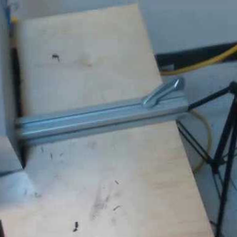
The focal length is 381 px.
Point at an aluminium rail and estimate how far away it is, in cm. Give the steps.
Location: (98, 118)
Endpoints: (21, 139), (183, 95)
Size in pixels = sqrt((183 - 21)^2 + (139 - 95)^2) = 168 px
True size ≈ 23.4 cm
Depth = focal length * true size / size in pixels = 381 * 23.4 / 168 = 53.1 cm
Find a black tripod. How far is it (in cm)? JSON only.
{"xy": [236, 118], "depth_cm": 103.4}
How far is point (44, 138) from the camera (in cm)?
53.0
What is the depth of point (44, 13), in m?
1.104
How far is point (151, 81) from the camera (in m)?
0.588
